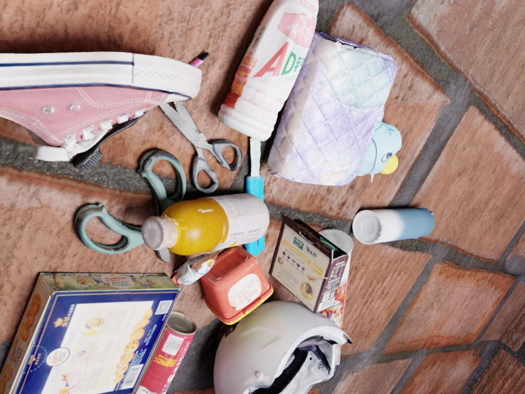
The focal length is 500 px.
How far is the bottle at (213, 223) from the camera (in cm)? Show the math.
Edge pixels: (142, 235), (269, 214)
Physical size ≈ 16.0 cm
Size in the image = √((269 − 142)² + (235 − 214)²) = 129 px
Distance from the camera = focal length × physical size / size in the image = 500 × 16.0 / 129 = 62.0 cm
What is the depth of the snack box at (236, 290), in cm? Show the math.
Edge pixels: (205, 304), (258, 263)
Physical size ≈ 9.7 cm
Size in the image = √((258 − 205)² + (304 − 263)²) = 67 px
Distance from the camera = focal length × physical size / size in the image = 500 × 9.7 / 67 = 72.4 cm
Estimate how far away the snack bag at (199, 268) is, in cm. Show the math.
Edge pixels: (175, 284), (220, 250)
Physical size ≈ 7.4 cm
Size in the image = √((220 − 175)² + (284 − 250)²) = 56 px
Distance from the camera = focal length × physical size / size in the image = 500 × 7.4 / 56 = 66.1 cm
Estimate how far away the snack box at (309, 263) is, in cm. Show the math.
Edge pixels: (283, 214), (318, 313)
Physical size ≈ 16.5 cm
Size in the image = √((318 − 283)² + (313 − 214)²) = 105 px
Distance from the camera = focal length × physical size / size in the image = 500 × 16.5 / 105 = 78.6 cm
